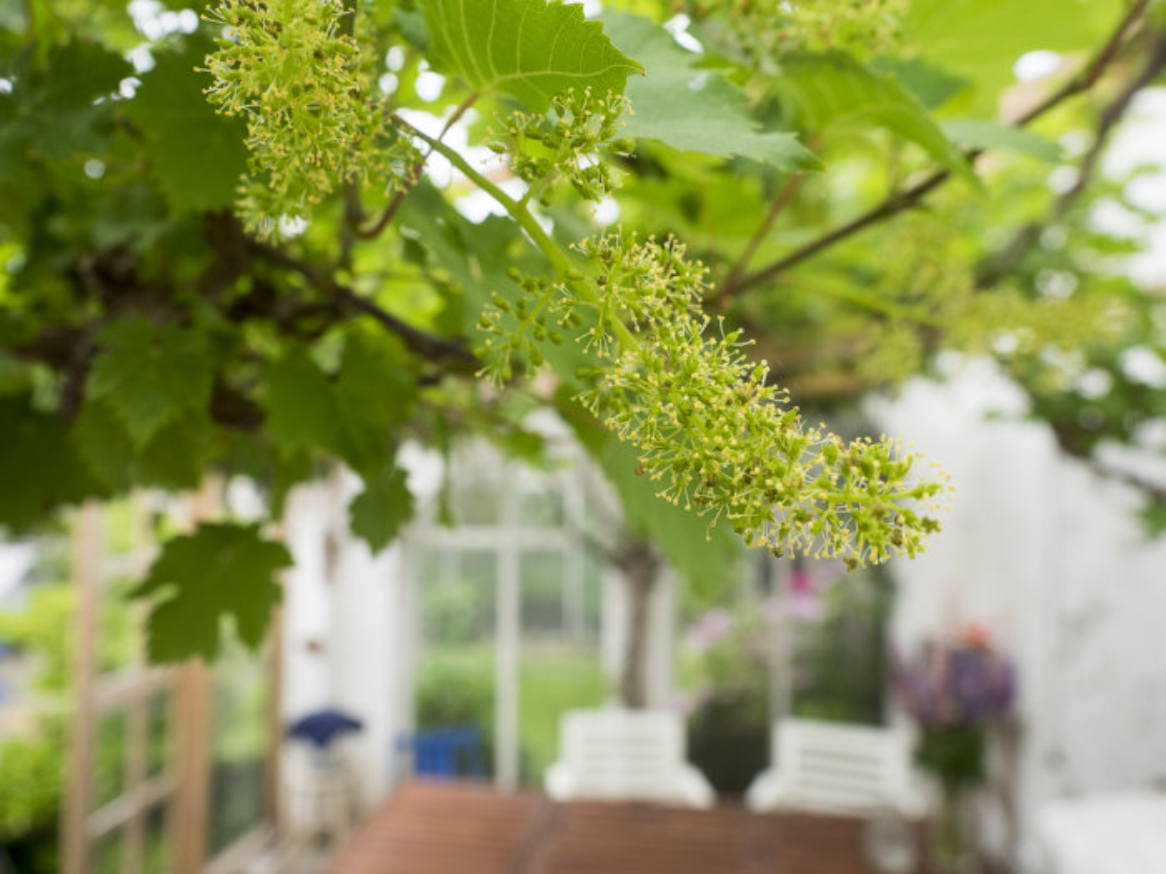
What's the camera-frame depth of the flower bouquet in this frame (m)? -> approximately 2.10 meters
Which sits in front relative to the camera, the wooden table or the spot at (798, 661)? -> the wooden table
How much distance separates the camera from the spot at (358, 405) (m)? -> approximately 0.74 meters
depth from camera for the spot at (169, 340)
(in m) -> approximately 0.74 meters
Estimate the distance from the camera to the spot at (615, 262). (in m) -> approximately 0.65 meters
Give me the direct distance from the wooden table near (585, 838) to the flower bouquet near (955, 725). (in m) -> approximately 0.71 meters
